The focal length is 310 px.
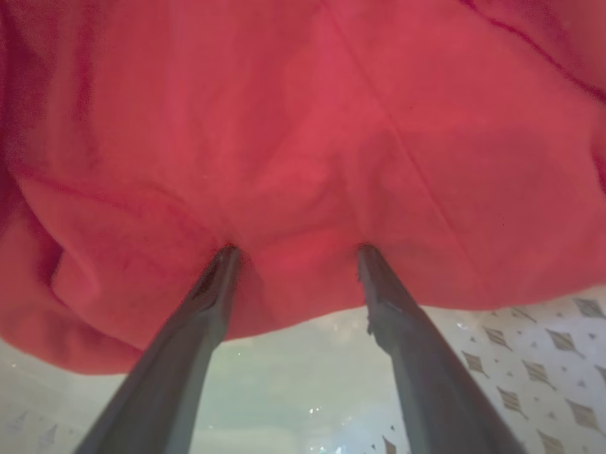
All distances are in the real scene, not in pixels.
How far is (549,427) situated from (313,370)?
0.078 m

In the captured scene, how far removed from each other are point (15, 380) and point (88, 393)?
0.027 meters

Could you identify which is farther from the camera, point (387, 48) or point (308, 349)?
point (308, 349)

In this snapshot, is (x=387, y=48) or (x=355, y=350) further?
(x=355, y=350)

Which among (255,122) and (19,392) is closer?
(255,122)

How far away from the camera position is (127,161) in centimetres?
9.1

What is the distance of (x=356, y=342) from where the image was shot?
12.1cm

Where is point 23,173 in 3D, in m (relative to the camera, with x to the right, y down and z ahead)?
(-0.080, -0.015, 0.087)

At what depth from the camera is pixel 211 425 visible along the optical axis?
13.0cm

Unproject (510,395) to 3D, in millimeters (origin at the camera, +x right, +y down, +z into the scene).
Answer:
(71, 58, 103)

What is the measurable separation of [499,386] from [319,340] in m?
0.066

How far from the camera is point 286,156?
8.9 cm

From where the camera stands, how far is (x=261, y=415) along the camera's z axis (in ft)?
0.425

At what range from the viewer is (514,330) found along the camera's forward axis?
111mm

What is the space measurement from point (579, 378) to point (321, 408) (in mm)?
91

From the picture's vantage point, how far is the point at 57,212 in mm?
89

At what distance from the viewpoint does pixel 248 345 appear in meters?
0.121

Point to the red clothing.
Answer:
(310, 127)
